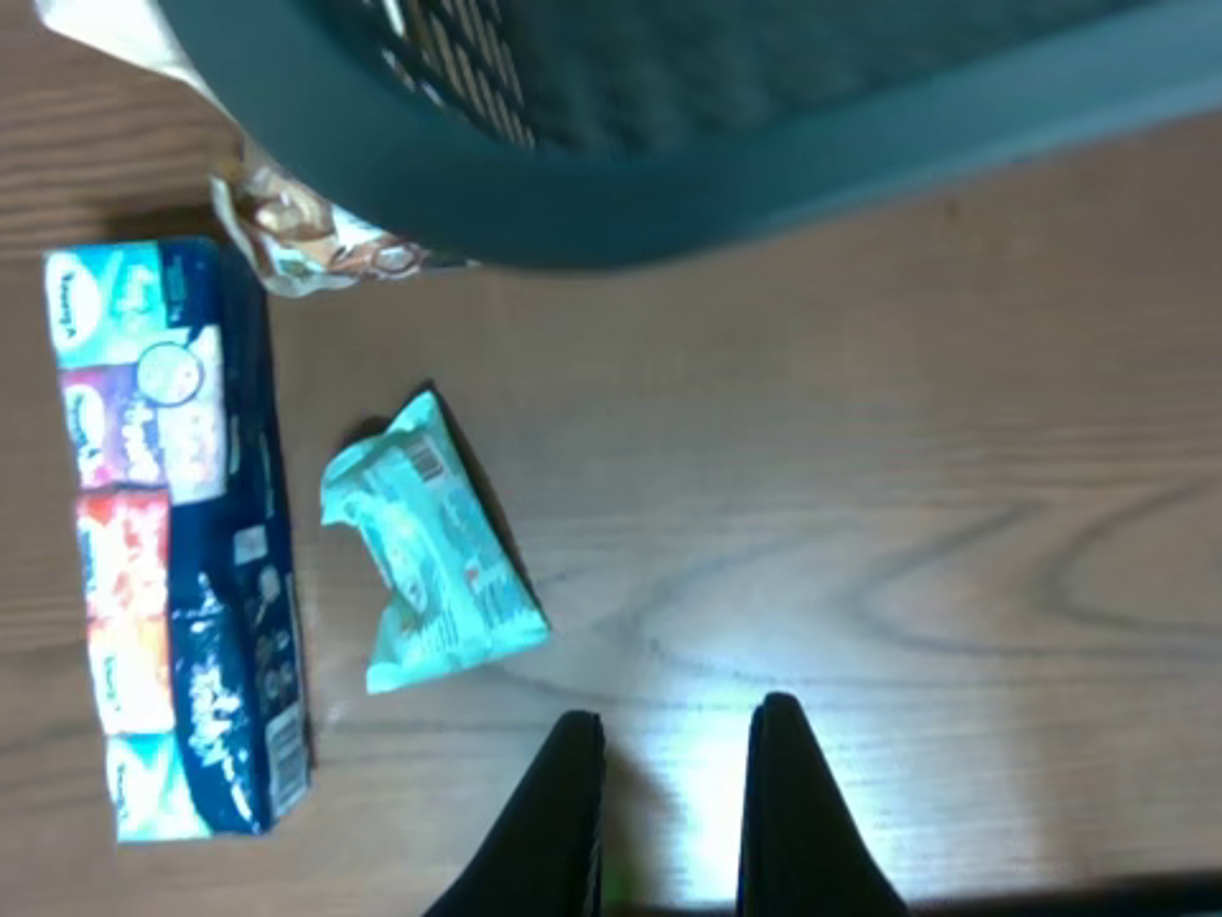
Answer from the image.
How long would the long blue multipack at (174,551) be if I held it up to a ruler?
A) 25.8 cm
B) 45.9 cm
A) 25.8 cm
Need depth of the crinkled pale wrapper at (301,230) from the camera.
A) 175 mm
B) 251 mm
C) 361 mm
C) 361 mm
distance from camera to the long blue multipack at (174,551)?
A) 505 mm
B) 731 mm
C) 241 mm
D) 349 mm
D) 349 mm
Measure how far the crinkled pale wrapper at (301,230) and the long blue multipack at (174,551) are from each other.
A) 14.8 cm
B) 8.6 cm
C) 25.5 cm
A) 14.8 cm
